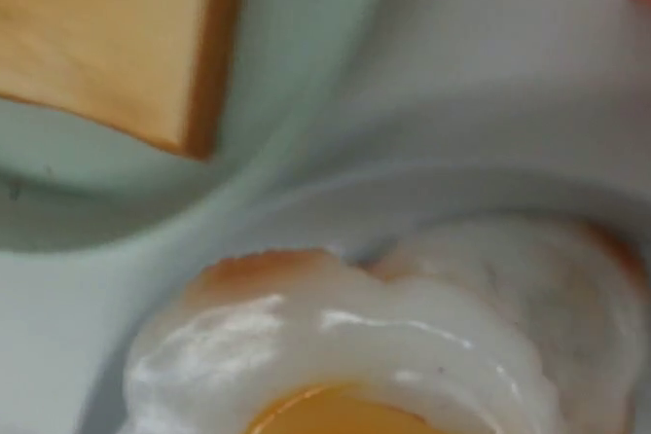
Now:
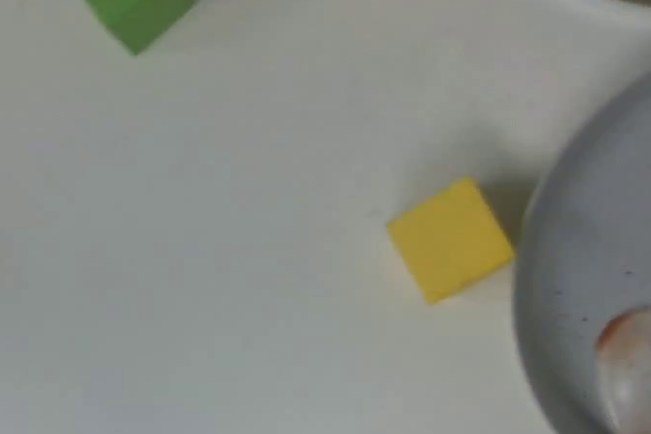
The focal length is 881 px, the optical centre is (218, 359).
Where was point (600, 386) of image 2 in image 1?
out of view
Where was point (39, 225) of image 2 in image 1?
out of view
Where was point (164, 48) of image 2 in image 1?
out of view
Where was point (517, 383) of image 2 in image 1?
out of view
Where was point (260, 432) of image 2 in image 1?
out of view
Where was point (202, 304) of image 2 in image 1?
out of view
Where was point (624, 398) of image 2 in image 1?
out of view
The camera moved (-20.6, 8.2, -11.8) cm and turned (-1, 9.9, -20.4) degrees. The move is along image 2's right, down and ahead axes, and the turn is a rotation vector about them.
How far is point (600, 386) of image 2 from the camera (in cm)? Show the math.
In image 1: out of view, so can't triangulate
Depth ≈ 34.5 cm
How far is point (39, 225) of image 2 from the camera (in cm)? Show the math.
In image 1: out of view, so can't triangulate
Depth ≈ 40.9 cm
